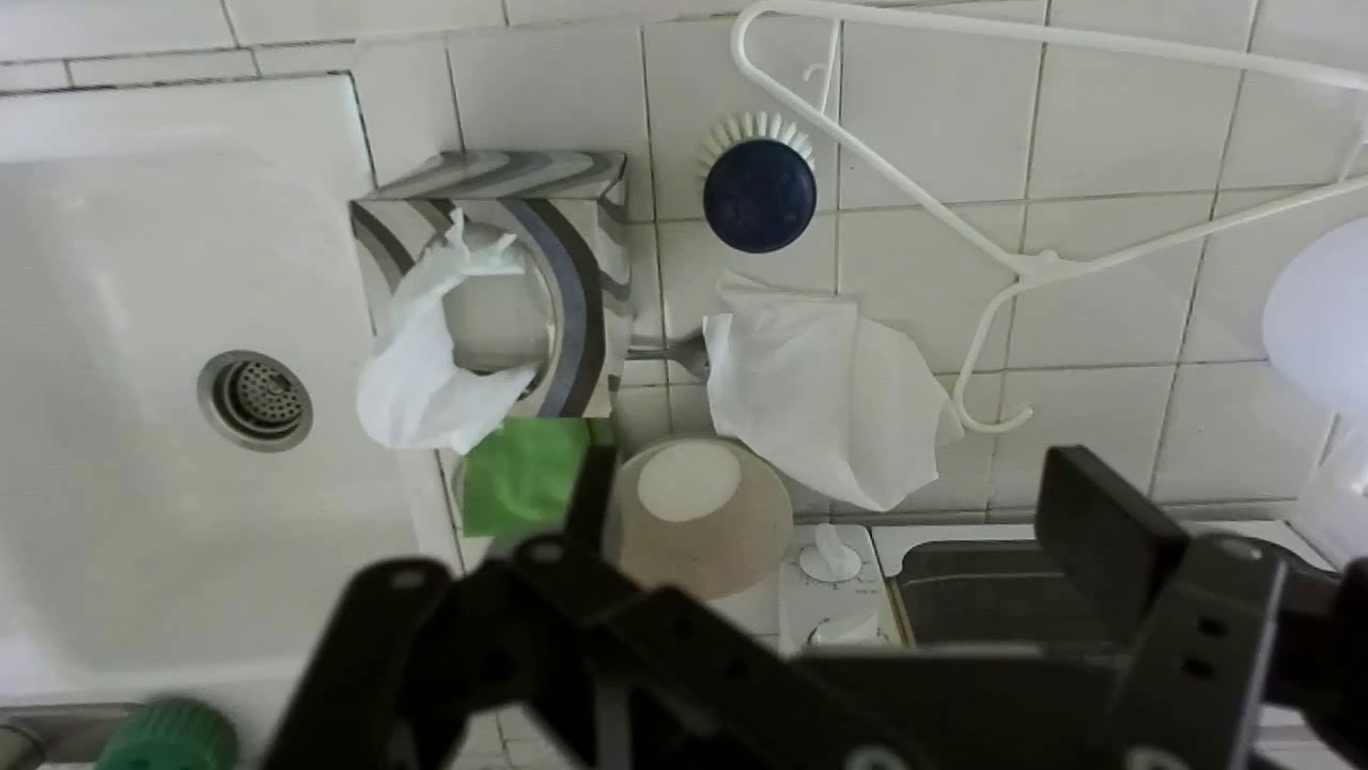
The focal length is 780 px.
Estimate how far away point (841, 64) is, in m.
0.438
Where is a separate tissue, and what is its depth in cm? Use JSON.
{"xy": [824, 386], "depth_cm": 51.9}
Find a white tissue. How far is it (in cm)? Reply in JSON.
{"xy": [413, 363], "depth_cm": 30.6}
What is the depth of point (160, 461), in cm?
78.5
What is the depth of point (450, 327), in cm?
35.4
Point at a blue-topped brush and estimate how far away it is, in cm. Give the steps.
Location: (759, 197)
Edge pixels: (703, 185), (816, 180)
Size in pixels = √((816 − 703)² + (185 − 180)²) = 113 px
Real size ≈ 5.7 cm
Depth = focal length × real size / size in pixels = 780 × 5.7 / 113 = 39.3 cm
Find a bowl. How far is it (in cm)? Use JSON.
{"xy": [701, 535], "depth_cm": 55.4}
